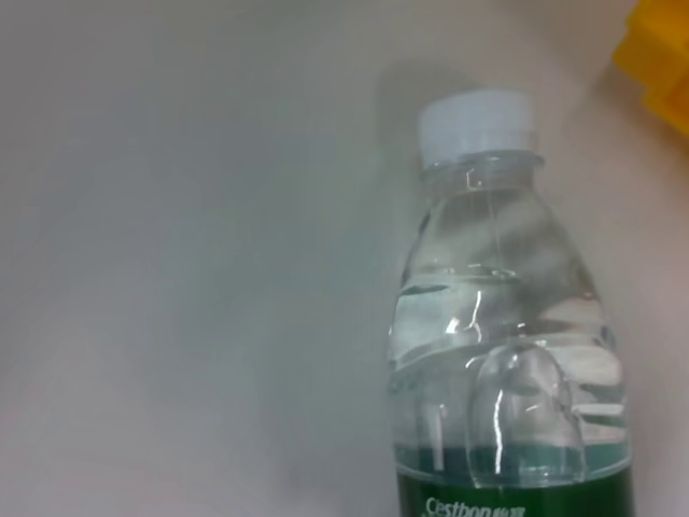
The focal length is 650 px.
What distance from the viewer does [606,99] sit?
204mm

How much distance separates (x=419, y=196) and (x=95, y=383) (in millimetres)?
121

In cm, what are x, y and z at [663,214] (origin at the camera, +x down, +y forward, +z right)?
(-1.4, 20.0, 9.5)

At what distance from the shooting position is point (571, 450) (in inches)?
5.61

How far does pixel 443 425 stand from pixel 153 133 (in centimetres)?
13.5

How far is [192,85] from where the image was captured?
217 millimetres

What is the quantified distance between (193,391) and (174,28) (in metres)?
0.120

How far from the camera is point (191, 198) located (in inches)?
8.44

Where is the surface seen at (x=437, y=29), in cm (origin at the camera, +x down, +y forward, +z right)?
(-7.4, 21.1, 2.8)

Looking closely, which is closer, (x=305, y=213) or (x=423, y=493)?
(x=423, y=493)

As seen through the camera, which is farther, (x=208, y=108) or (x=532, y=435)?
(x=208, y=108)

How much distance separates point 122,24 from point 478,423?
0.567ft

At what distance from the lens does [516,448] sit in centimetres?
14.3

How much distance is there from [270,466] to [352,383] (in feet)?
0.120

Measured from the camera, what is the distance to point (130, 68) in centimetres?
21.9

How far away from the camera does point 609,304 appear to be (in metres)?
0.200

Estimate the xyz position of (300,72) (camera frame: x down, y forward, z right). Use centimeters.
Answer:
(-6.1, 21.4, -1.7)

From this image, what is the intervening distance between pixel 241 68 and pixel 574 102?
0.107m

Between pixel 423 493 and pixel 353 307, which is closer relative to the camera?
pixel 423 493

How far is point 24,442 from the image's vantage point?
0.214 metres

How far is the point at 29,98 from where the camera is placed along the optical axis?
0.728 ft
